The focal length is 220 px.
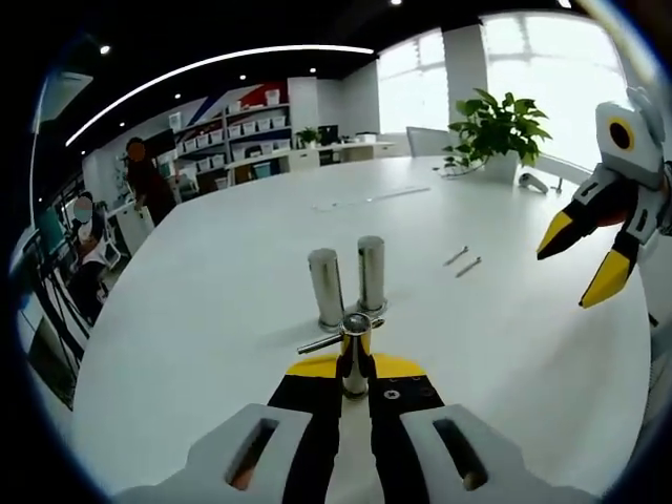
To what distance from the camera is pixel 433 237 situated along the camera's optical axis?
295 millimetres

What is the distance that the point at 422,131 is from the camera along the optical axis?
124.6 cm

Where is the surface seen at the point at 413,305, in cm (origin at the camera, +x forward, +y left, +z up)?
(18.9, -5.6, -4.2)

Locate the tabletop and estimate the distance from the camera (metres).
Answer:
(210, 285), 0.231 metres

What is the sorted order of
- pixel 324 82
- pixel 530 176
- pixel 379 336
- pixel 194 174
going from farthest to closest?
pixel 324 82
pixel 194 174
pixel 530 176
pixel 379 336

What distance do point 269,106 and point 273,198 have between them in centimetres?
493.8

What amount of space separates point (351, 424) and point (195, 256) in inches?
13.00

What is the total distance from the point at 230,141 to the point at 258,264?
16.664 feet

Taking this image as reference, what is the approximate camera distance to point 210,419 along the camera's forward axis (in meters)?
0.098

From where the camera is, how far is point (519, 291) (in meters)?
0.185

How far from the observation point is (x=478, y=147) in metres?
0.621

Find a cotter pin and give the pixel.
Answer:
(324, 341)

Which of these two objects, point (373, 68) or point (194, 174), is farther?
point (194, 174)

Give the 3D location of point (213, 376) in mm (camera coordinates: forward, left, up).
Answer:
(129, 105, -91)

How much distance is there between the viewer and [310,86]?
4.207 meters

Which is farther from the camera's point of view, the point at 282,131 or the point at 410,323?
the point at 282,131

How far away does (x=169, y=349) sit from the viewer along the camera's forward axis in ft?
0.474

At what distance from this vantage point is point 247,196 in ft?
1.989

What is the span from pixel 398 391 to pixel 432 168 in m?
0.925
